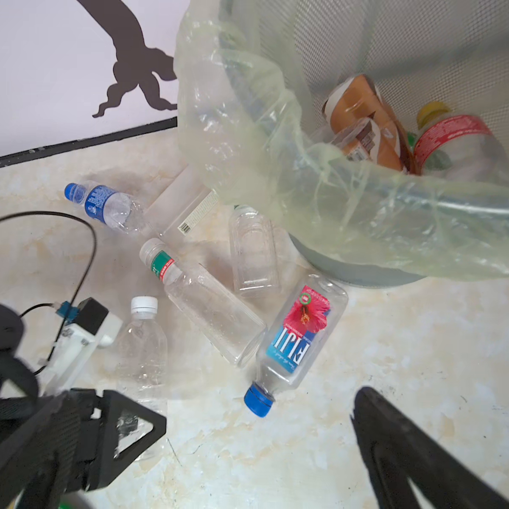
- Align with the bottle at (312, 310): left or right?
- right
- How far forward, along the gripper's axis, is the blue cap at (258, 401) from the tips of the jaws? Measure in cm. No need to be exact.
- 15 cm
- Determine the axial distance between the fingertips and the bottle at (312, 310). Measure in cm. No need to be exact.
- 19 cm
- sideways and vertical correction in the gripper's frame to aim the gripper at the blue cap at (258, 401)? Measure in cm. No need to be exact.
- right 5 cm, then down 21 cm
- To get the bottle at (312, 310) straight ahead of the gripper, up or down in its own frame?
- down
